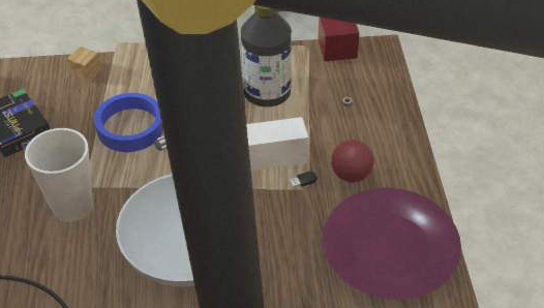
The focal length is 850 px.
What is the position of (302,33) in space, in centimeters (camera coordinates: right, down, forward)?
(10.1, -39.9, 282.1)

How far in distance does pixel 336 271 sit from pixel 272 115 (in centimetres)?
29.1

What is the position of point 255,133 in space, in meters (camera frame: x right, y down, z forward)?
(-0.021, -0.027, 1.129)

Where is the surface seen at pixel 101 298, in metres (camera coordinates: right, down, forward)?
(-0.201, 0.171, 1.020)

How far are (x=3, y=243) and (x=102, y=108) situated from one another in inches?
9.32

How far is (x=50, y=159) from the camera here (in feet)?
3.55

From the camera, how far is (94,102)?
4.083ft

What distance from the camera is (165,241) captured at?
42.14 inches

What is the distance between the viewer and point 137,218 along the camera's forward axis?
1063 millimetres

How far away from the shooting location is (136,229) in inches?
41.64

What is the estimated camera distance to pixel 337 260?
3.400ft

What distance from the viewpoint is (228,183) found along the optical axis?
516mm

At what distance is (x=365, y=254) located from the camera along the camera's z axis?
1.05 m

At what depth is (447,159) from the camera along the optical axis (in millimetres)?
2437
